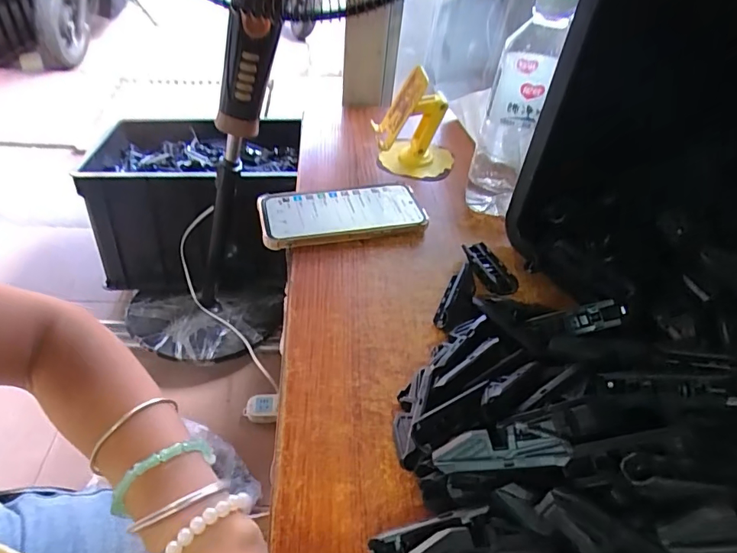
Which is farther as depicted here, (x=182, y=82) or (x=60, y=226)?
(x=182, y=82)

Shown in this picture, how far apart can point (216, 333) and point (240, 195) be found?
0.306 metres

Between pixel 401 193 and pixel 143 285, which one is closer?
pixel 401 193

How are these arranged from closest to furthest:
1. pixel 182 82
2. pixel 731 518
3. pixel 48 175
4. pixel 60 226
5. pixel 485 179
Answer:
1. pixel 731 518
2. pixel 485 179
3. pixel 60 226
4. pixel 48 175
5. pixel 182 82

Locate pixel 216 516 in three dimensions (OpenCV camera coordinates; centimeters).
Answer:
(-7.9, 12.4, 23.8)

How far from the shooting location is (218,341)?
3.302 ft

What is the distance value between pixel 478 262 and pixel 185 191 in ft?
2.324

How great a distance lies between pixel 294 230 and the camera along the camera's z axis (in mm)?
459

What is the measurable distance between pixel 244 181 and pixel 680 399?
835 mm

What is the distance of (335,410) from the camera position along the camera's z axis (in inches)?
13.10

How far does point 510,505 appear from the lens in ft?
0.845

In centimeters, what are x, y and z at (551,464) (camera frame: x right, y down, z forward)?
(9.7, 10.1, 26.1)

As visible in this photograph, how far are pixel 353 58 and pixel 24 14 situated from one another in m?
2.251

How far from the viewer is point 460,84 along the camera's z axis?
93.5 cm

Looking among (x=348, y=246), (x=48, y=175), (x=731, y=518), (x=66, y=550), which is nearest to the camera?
(x=731, y=518)

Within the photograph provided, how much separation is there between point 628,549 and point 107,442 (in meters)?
0.278

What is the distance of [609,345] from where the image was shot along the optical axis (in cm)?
36.1

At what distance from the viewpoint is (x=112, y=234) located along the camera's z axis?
105.3cm

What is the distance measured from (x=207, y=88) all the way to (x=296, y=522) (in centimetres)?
225.7

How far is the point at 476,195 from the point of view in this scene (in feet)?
1.757

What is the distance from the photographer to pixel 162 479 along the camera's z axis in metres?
0.255

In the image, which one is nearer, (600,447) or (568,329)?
(600,447)

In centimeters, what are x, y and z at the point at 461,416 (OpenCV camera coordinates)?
(5.7, 8.7, 29.7)
